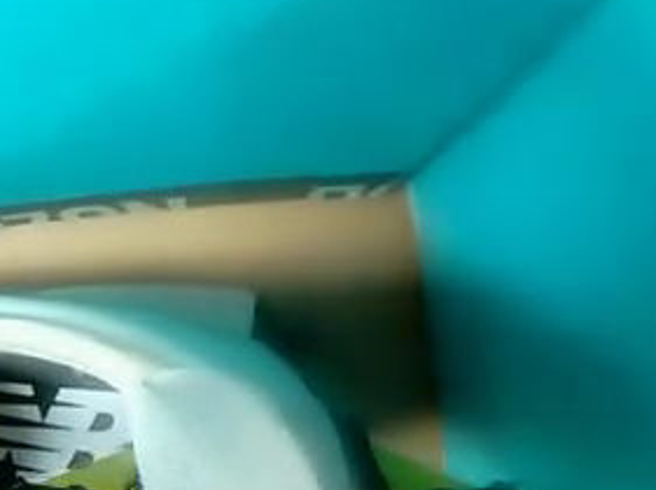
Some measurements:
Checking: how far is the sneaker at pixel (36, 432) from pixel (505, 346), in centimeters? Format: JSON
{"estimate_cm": 12.4}

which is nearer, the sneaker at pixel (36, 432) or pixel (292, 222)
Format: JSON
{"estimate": "sneaker at pixel (36, 432)"}

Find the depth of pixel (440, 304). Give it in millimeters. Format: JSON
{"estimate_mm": 160}

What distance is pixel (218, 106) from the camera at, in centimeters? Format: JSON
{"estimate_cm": 9.5}

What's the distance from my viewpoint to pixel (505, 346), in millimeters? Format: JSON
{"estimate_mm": 124}

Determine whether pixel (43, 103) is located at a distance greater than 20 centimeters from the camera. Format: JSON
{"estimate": false}

